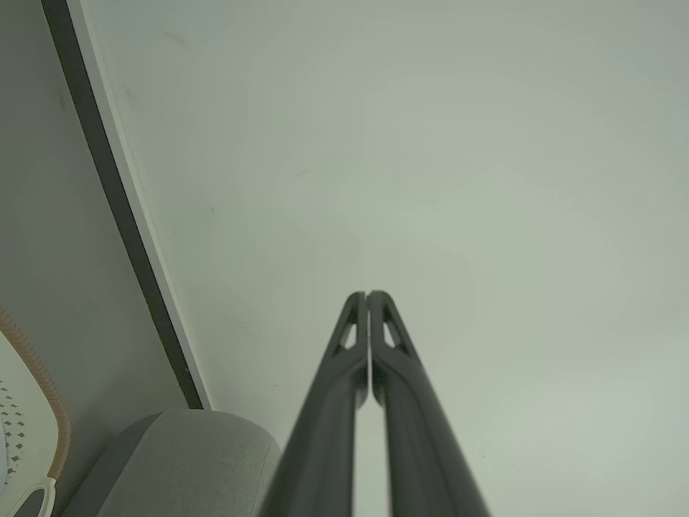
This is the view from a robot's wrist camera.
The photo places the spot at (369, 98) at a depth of 56.6 cm.
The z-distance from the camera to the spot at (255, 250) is 71.8 cm.
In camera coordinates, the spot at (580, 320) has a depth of 72.9 cm.
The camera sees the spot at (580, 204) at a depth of 61.0 cm.
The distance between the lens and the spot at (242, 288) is 76.8 cm.
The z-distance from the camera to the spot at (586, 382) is 81.2 cm.
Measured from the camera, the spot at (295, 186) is 64.7 cm away.
